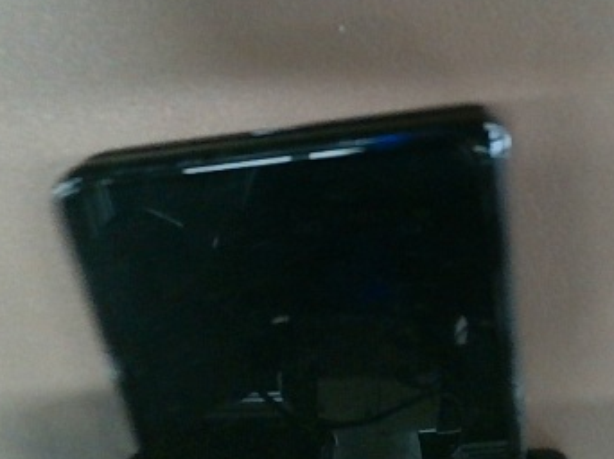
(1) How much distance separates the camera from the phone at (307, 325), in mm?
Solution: The phone at (307, 325) sits about 120 mm away.
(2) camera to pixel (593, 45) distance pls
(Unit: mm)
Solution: I'd say 104 mm.
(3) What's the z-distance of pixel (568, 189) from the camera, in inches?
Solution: 4.5 in, roughly.
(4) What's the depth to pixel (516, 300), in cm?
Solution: 12.4 cm.
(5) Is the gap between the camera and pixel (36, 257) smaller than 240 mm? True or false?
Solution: true
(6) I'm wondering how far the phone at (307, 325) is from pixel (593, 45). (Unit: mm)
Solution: It comes to 66 mm.
